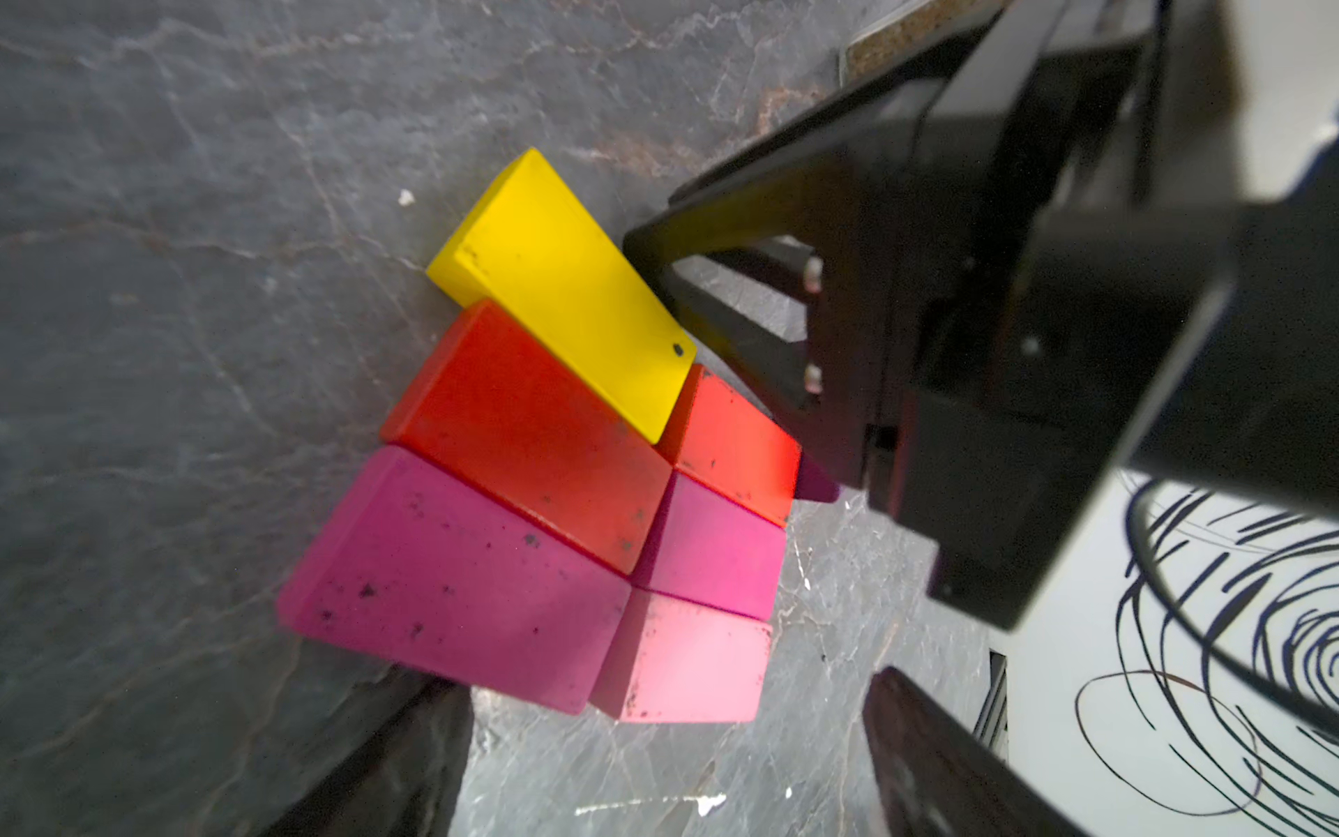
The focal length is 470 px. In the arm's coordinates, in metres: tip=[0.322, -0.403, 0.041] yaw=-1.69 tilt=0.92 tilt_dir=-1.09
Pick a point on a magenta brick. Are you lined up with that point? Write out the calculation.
Magenta brick: pixel (448, 579)
Going straight down, the gripper lands at: (609, 659)
Error right in the picture ≈ -0.035 m
Error up in the picture ≈ 0.025 m
Picture right, in the arm's axes = (cos(yaw), sin(yaw)) = (cos(-1.69), sin(-1.69)) = (-0.119, -0.993)
Picture up, in the arm's axes = (-sin(yaw), cos(yaw)) = (0.993, -0.119)
Move = error right × picture right + error up × picture up = -0.035 × (-0.119, -0.993) + 0.025 × (0.993, -0.119) = (0.029, 0.032) m
Goal = tip + move = (0.322, -0.403) + (0.029, 0.032) = (0.351, -0.371) m
Distance to move = √(0.029² + 0.032²) = 0.043 m
Lined up (within 0.02 m)? 0.043 ≥ 0.02, so no
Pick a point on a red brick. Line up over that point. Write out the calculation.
Red brick: pixel (522, 434)
Going straight down, the gripper lands at: (609, 659)
Error right in the picture ≈ -0.021 m
Error up in the picture ≈ 0.049 m
Picture right, in the arm's axes = (cos(yaw), sin(yaw)) = (cos(-1.69), sin(-1.69)) = (-0.119, -0.993)
Picture up, in the arm's axes = (-sin(yaw), cos(yaw)) = (0.993, -0.119)
Move = error right × picture right + error up × picture up = -0.021 × (-0.119, -0.993) + 0.049 × (0.993, -0.119) = (0.051, 0.015) m
Goal = tip + move = (0.322, -0.403) + (0.051, 0.015) = (0.373, -0.388) m
Distance to move = √(0.051² + 0.015²) = 0.053 m
Lined up already (within 0.02 m)? 0.053 ≥ 0.02, so no
